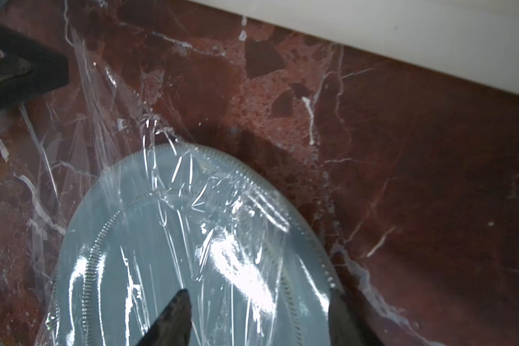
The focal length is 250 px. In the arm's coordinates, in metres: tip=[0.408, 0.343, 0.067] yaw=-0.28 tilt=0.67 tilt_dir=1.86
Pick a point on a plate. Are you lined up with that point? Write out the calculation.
Plate: pixel (180, 221)
Where the gripper would land if lowered vertically: (287, 268)
Offset right in the image: about -0.072 m
Offset up in the image: about 0.017 m
Image right, in the arm's axes = (cos(yaw), sin(yaw)) = (cos(-0.28), sin(-0.28)) = (0.961, -0.276)
Image up, in the arm's axes = (-sin(yaw), cos(yaw)) = (0.276, 0.961)
Move = offset right * image right + offset up * image up = -0.072 * (0.961, -0.276) + 0.017 * (0.276, 0.961) = (-0.064, 0.036) m
Goal = tip + move = (0.408, 0.343) + (-0.064, 0.036) = (0.344, 0.379) m
Distance to move = sqrt((-0.064)^2 + 0.036^2) = 0.073 m
Lined up (within 0.02 m)? 0.073 >= 0.02, so no
